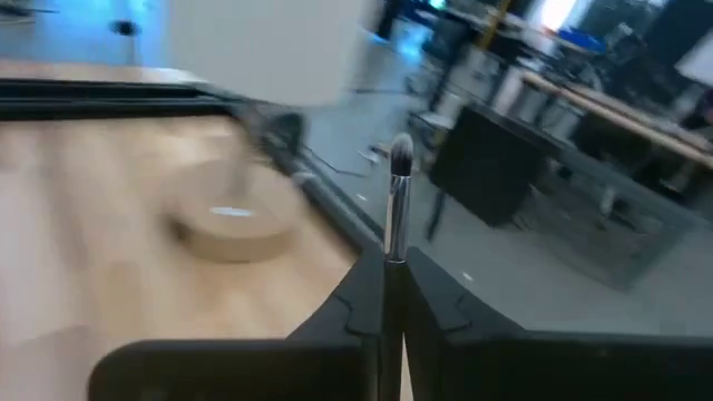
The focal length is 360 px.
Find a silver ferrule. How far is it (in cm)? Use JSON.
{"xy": [399, 185], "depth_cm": 9.6}
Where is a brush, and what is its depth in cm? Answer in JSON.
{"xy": [399, 235], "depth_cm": 9.8}
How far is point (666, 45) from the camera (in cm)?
221.9
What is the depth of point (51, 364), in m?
0.237
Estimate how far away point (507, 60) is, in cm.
261.1
